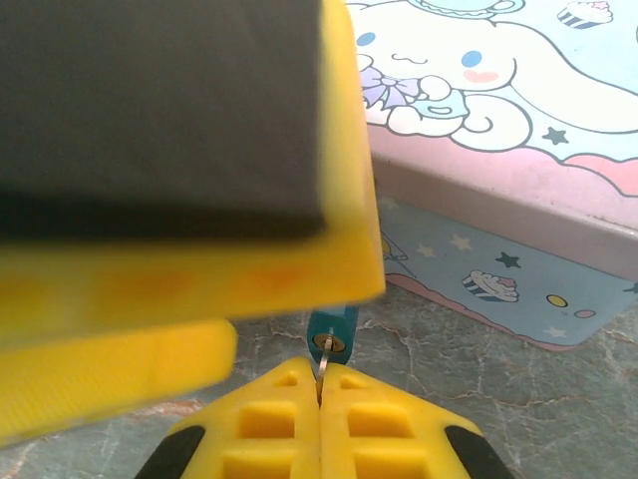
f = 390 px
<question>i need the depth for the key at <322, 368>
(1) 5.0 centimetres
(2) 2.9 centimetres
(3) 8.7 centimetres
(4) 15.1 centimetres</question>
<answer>3</answer>
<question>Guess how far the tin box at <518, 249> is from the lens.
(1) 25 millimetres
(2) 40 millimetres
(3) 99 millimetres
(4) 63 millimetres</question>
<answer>3</answer>
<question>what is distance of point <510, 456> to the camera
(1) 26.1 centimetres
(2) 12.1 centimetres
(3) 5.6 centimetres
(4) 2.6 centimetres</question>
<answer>2</answer>
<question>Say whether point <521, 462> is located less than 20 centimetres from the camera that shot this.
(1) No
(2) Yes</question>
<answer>2</answer>
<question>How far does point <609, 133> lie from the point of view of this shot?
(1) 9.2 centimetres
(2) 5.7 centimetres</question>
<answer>1</answer>
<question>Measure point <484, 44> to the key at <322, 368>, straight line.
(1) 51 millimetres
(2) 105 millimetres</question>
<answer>2</answer>
